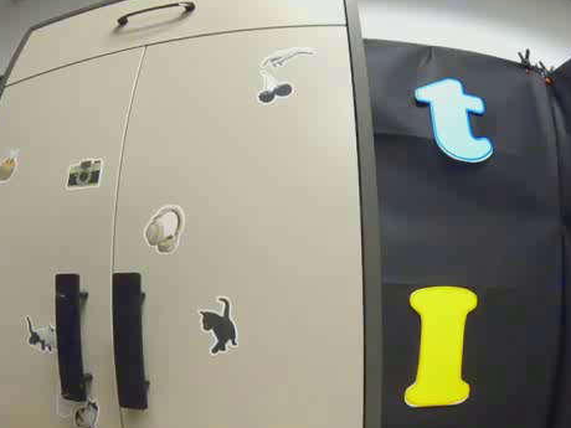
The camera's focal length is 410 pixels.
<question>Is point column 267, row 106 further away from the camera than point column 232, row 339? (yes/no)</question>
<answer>Yes.</answer>
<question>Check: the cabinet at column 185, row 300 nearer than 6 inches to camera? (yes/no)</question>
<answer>No.</answer>
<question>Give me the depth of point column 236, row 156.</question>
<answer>15.7 inches.</answer>
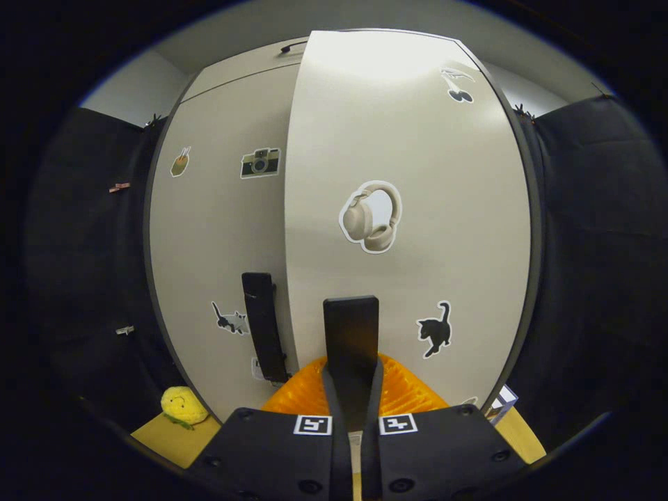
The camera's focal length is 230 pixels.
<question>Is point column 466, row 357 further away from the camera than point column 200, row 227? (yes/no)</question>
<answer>No.</answer>
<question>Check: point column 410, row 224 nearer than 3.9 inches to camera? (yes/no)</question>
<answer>No.</answer>
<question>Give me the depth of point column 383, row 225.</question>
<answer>5.3 inches.</answer>
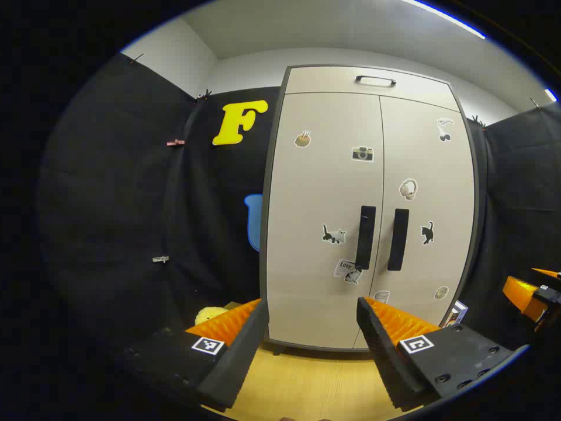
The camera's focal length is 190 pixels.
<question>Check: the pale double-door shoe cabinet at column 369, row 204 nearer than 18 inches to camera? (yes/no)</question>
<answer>Yes.</answer>
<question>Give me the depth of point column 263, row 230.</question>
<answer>17.1 inches.</answer>
